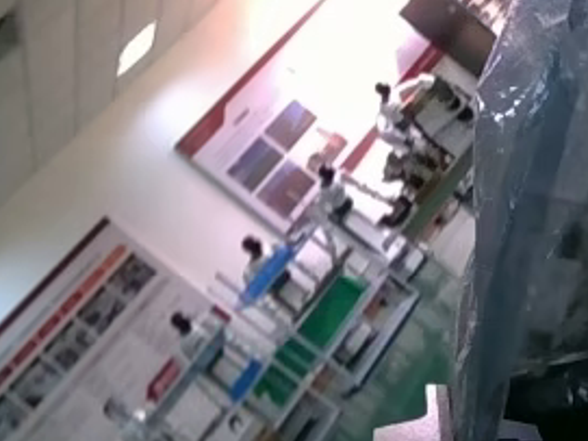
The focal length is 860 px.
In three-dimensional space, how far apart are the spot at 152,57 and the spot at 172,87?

around 38 centimeters

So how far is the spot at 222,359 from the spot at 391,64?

around 345 centimeters

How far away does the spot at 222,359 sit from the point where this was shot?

around 744 centimeters

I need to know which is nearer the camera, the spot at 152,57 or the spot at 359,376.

the spot at 359,376

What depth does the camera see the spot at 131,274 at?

around 798 centimeters

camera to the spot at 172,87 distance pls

around 867 centimeters

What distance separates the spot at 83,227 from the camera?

around 821 centimeters

